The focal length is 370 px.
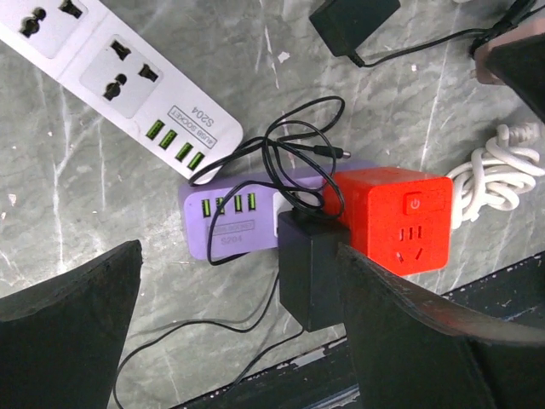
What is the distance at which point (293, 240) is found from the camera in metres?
0.24

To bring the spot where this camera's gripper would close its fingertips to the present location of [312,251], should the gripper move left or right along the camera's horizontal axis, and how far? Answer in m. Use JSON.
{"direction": "right", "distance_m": 0.038}

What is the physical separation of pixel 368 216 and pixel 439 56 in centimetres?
17.6

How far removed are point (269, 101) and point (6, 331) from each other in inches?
9.05

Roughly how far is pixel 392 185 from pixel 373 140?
0.10m

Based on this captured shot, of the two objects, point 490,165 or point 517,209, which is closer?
point 490,165

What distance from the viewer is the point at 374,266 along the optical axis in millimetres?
115

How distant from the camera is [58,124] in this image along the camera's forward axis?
0.741 ft

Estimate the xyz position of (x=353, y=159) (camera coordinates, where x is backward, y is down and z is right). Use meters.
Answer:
(-0.303, -0.036, 0.066)

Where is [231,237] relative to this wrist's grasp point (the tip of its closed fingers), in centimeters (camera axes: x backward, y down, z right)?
(-10.4, 0.4, -1.5)

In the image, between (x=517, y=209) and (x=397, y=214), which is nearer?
(x=397, y=214)

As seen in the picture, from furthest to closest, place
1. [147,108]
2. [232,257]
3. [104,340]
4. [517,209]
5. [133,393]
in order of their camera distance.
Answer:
[517,209], [133,393], [232,257], [147,108], [104,340]

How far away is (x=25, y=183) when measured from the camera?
228 mm

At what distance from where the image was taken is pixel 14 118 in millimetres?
217

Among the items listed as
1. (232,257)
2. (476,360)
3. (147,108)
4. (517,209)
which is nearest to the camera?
(476,360)

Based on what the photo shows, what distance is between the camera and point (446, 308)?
85 mm

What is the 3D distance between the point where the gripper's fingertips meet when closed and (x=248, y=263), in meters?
0.15

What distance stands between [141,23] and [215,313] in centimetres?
21.9

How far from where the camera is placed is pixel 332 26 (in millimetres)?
244

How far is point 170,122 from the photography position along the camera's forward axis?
0.722 ft

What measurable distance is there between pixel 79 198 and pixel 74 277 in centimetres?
16.3

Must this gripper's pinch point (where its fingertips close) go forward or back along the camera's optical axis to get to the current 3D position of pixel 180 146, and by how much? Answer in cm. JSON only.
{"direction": "forward", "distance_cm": 7.7}

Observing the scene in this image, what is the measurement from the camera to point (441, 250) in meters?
0.23

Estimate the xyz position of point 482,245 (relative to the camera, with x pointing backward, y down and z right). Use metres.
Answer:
(-0.379, 0.042, 0.211)

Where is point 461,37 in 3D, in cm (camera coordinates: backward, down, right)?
(-30.6, -13.6, 15.3)

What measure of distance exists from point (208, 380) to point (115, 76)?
255mm
